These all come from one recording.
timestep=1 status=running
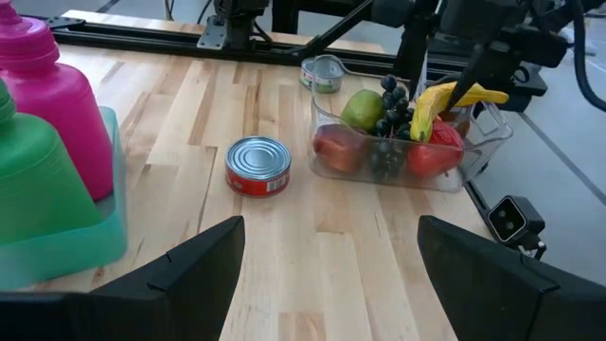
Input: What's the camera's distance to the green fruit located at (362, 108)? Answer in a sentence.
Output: The estimated depth of the green fruit located at (362, 108) from the camera is 446 mm.
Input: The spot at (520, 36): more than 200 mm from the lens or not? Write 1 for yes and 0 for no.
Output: 1
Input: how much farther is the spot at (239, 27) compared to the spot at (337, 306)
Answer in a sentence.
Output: The spot at (239, 27) sits deeper in the scene than the spot at (337, 306), by 311 mm.
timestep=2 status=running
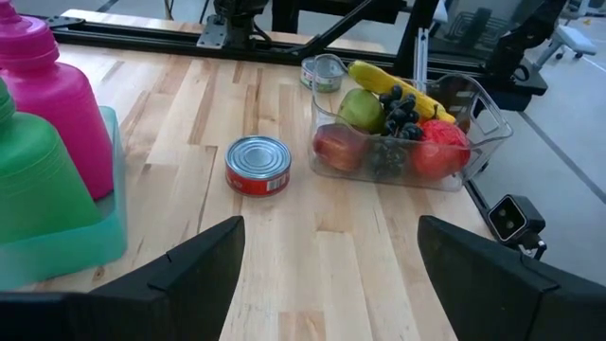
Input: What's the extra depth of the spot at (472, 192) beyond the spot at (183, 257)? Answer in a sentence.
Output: The difference in camera distance, the spot at (472, 192) minus the spot at (183, 257), is 372 mm.
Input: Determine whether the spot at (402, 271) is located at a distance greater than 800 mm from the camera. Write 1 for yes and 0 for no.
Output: 0
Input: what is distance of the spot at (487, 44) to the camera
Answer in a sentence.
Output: The camera is separated from the spot at (487, 44) by 1742 mm.
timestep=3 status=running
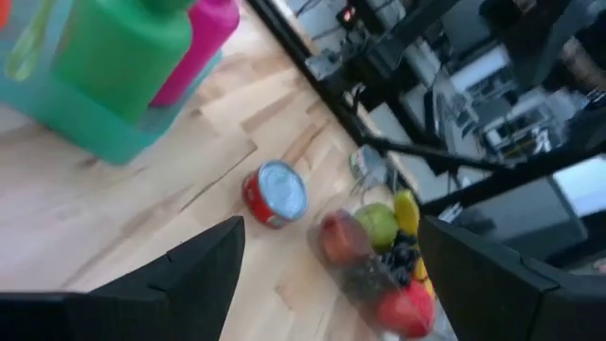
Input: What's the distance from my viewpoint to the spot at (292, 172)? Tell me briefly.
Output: The scene depth at the spot at (292, 172) is 418 mm.
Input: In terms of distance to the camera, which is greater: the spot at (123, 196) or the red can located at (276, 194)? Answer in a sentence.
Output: Comparing the spot at (123, 196) with the red can located at (276, 194), the object at greater depth is the red can located at (276, 194).
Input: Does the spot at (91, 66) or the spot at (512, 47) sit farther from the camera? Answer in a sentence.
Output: Measured from the camera, the farther of the spot at (91, 66) and the spot at (512, 47) is the spot at (512, 47).
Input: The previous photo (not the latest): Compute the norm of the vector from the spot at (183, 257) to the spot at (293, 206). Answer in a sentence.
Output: The actual distance between the spot at (183, 257) and the spot at (293, 206) is close to 314 mm.
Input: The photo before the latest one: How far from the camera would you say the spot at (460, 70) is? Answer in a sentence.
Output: The range from the camera to the spot at (460, 70) is 735 mm.
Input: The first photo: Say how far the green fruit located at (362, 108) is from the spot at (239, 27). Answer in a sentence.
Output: The green fruit located at (362, 108) and the spot at (239, 27) sit about 338 mm from each other.
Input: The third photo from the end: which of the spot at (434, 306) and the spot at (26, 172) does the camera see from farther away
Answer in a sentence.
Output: Of the spot at (434, 306) and the spot at (26, 172), the one sitting further away is the spot at (434, 306).
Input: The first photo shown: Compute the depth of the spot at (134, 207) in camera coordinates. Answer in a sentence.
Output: From the lens, the spot at (134, 207) is about 353 mm away.
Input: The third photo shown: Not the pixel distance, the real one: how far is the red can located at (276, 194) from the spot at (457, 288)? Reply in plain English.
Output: Straight-line distance, the red can located at (276, 194) to the spot at (457, 288): 304 mm.
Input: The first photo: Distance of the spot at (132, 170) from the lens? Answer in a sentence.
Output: The spot at (132, 170) appears at a camera distance of 395 mm.
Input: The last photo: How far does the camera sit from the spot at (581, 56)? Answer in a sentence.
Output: As far as I can tell, the spot at (581, 56) is 247 mm from the camera.
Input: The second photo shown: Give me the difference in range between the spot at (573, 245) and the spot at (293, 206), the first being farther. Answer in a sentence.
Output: Subtracting the depth of the spot at (293, 206) from that of the spot at (573, 245) gives 1295 mm.
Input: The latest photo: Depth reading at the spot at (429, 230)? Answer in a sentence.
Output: Measured from the camera, the spot at (429, 230) is 100 mm away.
